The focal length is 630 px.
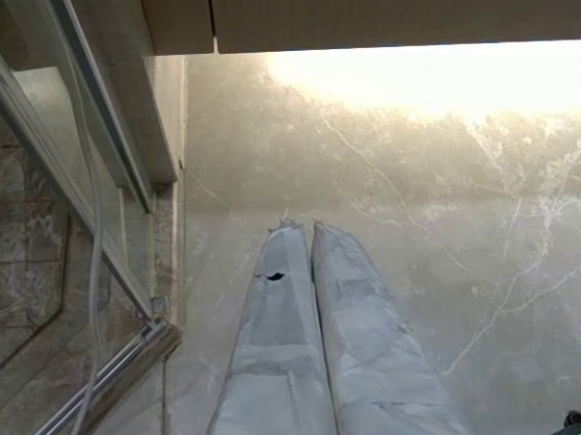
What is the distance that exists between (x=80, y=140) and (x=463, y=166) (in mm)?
484

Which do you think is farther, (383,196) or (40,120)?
(383,196)

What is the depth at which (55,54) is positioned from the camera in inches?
15.33

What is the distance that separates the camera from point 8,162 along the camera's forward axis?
0.700 metres

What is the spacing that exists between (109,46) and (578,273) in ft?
1.775

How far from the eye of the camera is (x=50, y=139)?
34.4 cm

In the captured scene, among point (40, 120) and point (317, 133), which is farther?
point (317, 133)

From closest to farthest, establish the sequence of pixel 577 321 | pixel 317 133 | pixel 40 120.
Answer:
pixel 40 120, pixel 577 321, pixel 317 133

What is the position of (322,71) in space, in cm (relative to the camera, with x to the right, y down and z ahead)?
(3.7, -18.3, 80.5)

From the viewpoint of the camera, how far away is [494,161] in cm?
75.3

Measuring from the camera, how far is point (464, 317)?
67.0 cm

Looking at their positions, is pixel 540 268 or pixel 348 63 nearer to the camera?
pixel 540 268

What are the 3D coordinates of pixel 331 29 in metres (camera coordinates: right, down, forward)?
(0.034, -0.163, 0.557)

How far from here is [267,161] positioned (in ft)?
2.450

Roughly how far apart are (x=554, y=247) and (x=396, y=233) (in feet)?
0.578

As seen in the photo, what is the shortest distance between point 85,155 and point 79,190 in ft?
0.108

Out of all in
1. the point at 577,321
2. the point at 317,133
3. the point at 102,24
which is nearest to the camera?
the point at 102,24

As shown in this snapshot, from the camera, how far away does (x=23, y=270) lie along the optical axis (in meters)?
0.642

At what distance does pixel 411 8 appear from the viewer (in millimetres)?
547

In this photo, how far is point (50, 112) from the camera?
35.5cm

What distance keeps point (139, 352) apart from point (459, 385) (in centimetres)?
33.2

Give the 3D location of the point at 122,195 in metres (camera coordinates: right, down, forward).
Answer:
(-0.161, -0.020, 0.578)

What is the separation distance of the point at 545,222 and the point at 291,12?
386 mm
